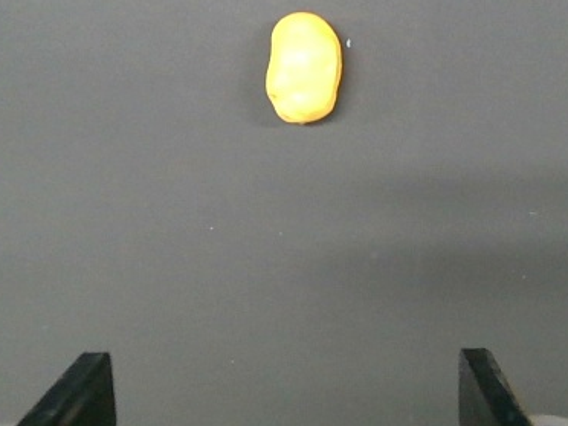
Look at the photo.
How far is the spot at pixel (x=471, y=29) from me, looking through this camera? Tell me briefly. In camera coordinates, the spot at pixel (x=471, y=29) has a depth of 50.4 cm.
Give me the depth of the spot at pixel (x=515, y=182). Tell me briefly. The spot at pixel (x=515, y=182) lies at roughly 54.1 cm from the camera.
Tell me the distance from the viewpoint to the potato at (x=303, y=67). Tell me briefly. The potato at (x=303, y=67) has a depth from the camera of 48.8 cm.
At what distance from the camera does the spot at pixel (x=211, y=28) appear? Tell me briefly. Relative to the camera, the spot at pixel (x=211, y=28) sits at a depth of 52.6 cm.
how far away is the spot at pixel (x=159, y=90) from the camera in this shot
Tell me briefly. Relative to the camera, the spot at pixel (x=159, y=90) sits at a depth of 54.7 cm.
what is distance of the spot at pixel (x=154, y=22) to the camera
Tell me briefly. The camera is separated from the spot at pixel (x=154, y=22) by 52.9 cm.
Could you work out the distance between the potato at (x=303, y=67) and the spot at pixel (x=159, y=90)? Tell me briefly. The estimated distance from the spot at pixel (x=159, y=90) to the potato at (x=303, y=67) is 14.4 cm.
